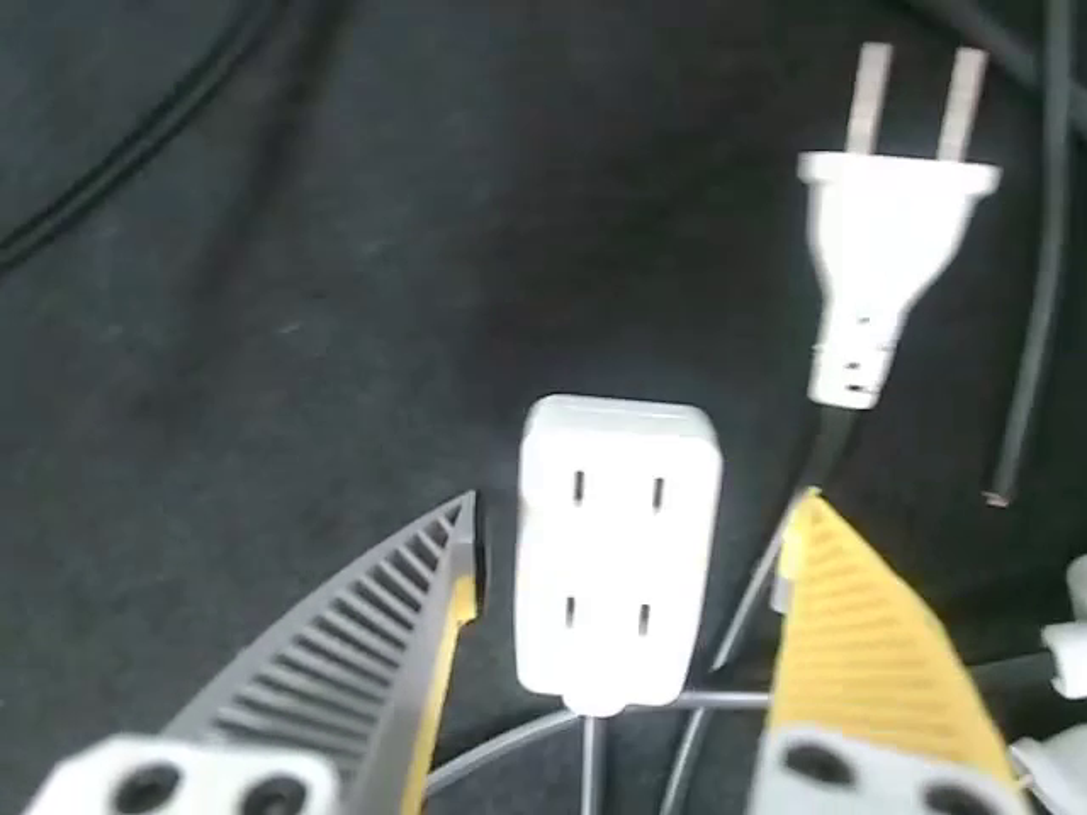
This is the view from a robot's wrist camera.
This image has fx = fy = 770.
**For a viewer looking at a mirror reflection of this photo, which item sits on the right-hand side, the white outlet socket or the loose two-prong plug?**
the white outlet socket

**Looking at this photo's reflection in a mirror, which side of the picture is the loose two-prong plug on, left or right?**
left

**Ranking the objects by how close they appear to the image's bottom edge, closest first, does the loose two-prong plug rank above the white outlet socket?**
no

